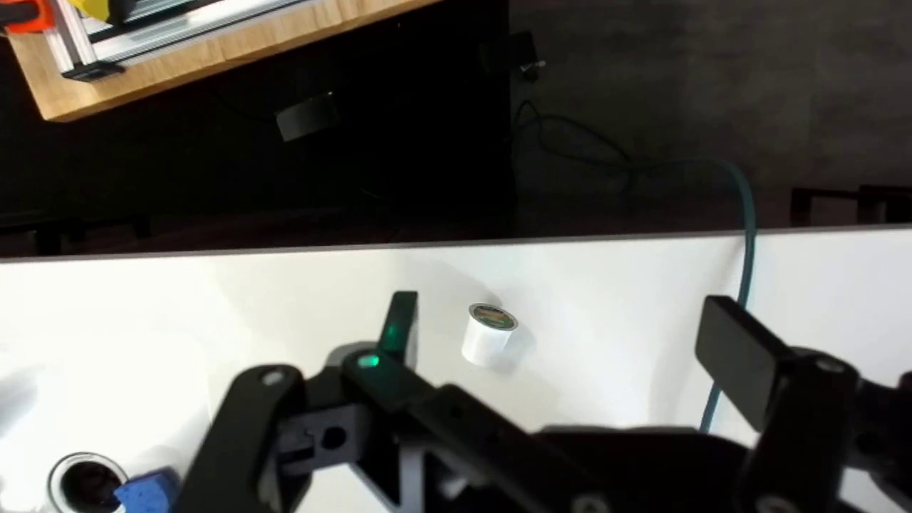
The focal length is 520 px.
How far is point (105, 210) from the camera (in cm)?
139.7
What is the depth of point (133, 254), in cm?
53.0
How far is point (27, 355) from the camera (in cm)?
68.8
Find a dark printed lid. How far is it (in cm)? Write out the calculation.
Pixel: (493, 316)
Edges: (470, 305), (514, 328)
Size in pixels = sqrt((514 - 470)^2 + (328 - 305)^2) = 50 px
Actual size ≈ 4.8 cm
Distance from the camera = focal length * actual size / size in pixels = 520 * 4.8 / 50 = 49.9 cm
